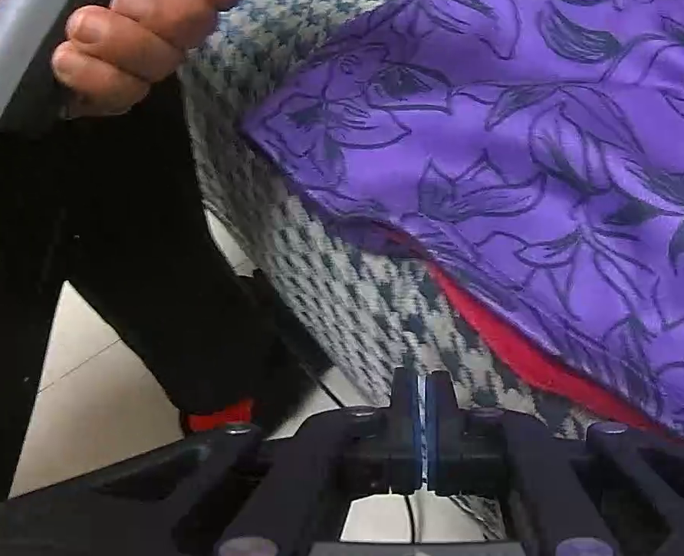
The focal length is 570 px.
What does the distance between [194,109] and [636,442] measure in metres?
0.38

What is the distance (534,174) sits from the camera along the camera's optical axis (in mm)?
205

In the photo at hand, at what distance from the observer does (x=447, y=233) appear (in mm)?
217

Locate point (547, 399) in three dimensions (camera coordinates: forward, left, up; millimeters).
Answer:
(203, -76, -46)

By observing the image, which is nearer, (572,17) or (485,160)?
(485,160)

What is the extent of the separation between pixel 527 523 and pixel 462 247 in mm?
156

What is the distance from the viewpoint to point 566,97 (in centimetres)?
21.1

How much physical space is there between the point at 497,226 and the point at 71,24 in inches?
6.61

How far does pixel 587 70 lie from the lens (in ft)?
0.80

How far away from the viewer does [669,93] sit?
0.21 m

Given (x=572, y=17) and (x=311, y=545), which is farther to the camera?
(x=572, y=17)

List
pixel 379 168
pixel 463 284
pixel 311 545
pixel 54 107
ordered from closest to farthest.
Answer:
pixel 311 545 < pixel 54 107 < pixel 463 284 < pixel 379 168

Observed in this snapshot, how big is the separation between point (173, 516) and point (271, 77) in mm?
292

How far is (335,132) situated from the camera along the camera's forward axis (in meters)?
0.26

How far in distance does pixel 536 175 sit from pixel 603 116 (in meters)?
0.04

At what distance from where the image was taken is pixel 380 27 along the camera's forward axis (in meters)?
0.28

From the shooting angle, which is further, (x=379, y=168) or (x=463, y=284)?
(x=379, y=168)

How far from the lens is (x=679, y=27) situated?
0.23 m

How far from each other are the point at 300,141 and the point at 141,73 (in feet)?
0.30

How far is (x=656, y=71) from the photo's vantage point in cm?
22.1

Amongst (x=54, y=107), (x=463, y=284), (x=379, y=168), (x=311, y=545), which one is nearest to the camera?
(x=311, y=545)

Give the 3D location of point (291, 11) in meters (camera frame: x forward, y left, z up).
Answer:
(0.350, 0.037, 0.174)

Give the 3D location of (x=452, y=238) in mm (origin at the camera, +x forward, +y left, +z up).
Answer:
(216, -42, 15)
